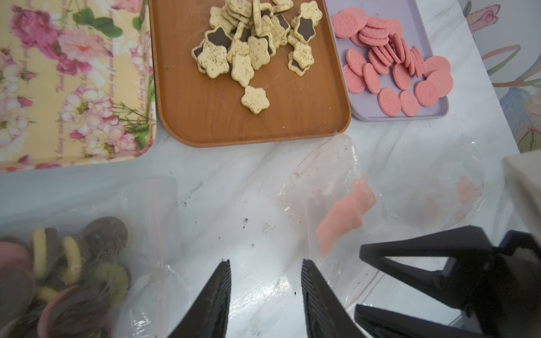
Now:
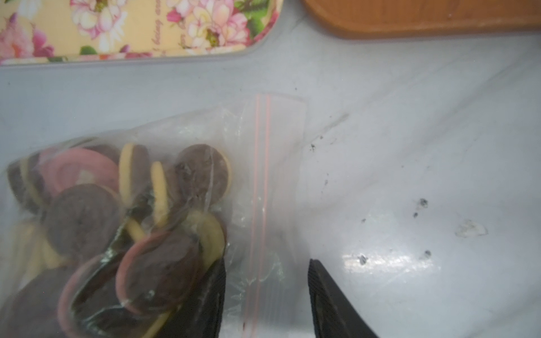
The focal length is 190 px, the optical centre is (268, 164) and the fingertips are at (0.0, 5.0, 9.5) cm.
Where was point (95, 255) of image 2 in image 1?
[11, 320]
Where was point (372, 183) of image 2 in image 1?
[220, 216]
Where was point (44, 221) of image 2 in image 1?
out of view
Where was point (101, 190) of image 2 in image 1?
[15, 270]
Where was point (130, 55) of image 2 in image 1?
[40, 166]
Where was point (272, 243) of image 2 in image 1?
[168, 268]
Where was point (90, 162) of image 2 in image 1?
[0, 252]
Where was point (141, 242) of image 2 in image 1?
[56, 298]
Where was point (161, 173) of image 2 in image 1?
[74, 242]
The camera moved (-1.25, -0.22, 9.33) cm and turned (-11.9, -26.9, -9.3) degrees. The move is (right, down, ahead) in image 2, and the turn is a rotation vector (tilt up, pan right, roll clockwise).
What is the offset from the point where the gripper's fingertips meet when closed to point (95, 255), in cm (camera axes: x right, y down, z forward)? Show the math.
Match in image 1: (11, 320)
Lens distortion: small
Corrected for the turn = (11, 320) rotated by (11.9, 26.9, 9.3) degrees = (174, 205)
Shift in x = 174 - 95 = 79 px
Pixels from centre = 174 - 268 = -94 px
Depth = (focal length × move right - pixels from centre × move ahead) / shift = (190 × (-1.25) - (-94) × 9.33) / 79 = (-237.5 - (-877.02)) / 79 = 639.52 / 79 = 8.1 cm
Right of the camera ≈ -7.4 cm
Down from the camera ≈ 3.6 cm
From the fingertips = (right, down, depth) - fingertips = (-7.4, 3.6, 8.1) - (0.0, 5.0, 9.5) = (-7.4, -1.4, -1.4) cm
Would closing now pinch that exact spot? no
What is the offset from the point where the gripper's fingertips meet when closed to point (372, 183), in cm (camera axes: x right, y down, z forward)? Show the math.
Match in image 1: (220, 216)
Lens distortion: small
Corrected for the turn = (220, 216) rotated by (11.9, 26.9, 9.3) degrees = (307, 174)
Shift in x = 307 - 372 = -65 px
Pixels from centre = 307 - 268 = 39 px
Depth = (focal length × move right - pixels from centre × move ahead) / shift = (190 × (-1.25) - 39 × 9.33) / (-65) = (-237.5 - 363.87) / (-65) = -601.37 / (-65) = 9.3 cm
Right of the camera = (x - centre x) × depth / focal length = (372 - 268) × 9.3 / 190 = 5.1 cm
Down from the camera = (y - centre y) × depth / focal length = (183 - 164) × 9.3 / 190 = 0.9 cm
From the fingertips = (right, down, depth) - fingertips = (5.1, 0.9, 9.3) - (0.0, 5.0, 9.5) = (5.1, -4.1, -0.2) cm
Would closing now pinch that exact spot? no
